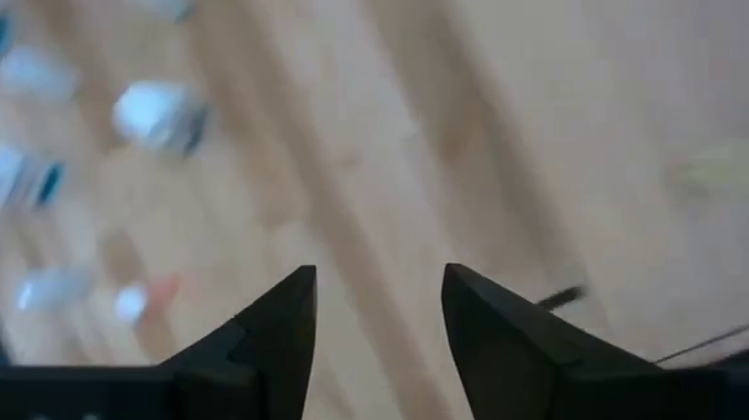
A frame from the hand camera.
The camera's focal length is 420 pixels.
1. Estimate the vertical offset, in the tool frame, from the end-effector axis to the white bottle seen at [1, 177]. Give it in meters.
Down by 0.046 meters.
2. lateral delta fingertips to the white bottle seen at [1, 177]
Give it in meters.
Left by 0.321 meters.
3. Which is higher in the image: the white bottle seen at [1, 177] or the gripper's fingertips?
The white bottle seen at [1, 177].
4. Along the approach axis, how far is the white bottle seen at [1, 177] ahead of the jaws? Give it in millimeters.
~268 millimeters.
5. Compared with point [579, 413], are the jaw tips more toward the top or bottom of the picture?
Top.
